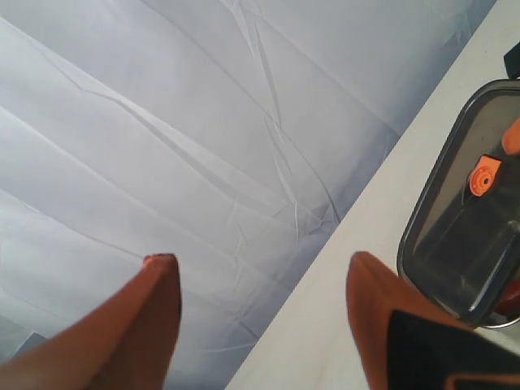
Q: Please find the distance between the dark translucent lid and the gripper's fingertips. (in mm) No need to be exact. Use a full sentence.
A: The separation between the fingertips and the dark translucent lid measures 331 mm.
